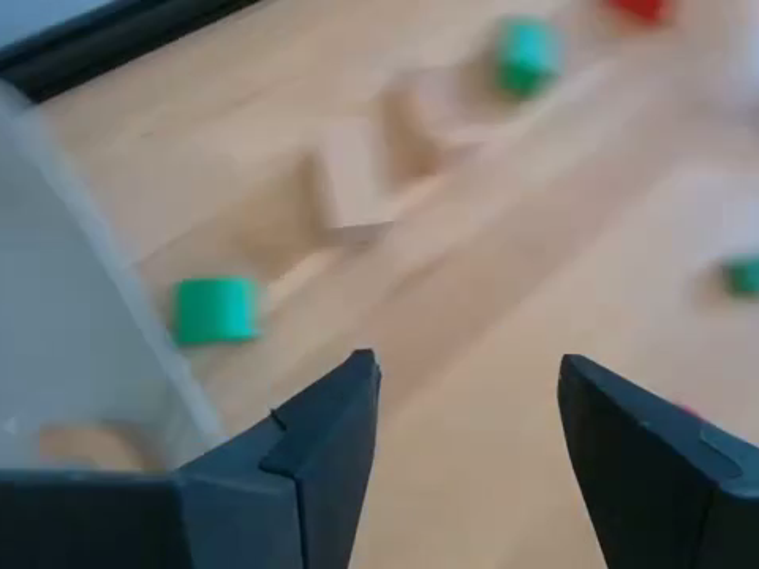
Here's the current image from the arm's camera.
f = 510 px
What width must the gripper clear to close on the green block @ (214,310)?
Around 0.039 metres.
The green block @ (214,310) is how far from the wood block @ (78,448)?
Around 0.079 metres.
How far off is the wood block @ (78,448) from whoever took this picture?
Around 0.214 metres.
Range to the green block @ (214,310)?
Around 0.246 metres.
